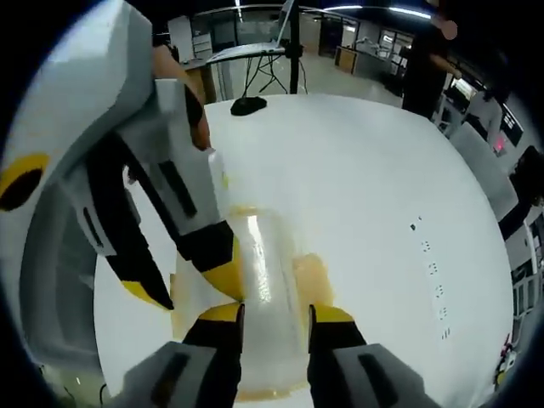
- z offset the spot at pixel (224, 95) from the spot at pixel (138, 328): 141 centimeters
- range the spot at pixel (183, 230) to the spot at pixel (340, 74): 434 centimeters
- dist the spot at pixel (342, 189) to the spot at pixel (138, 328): 39 centimeters
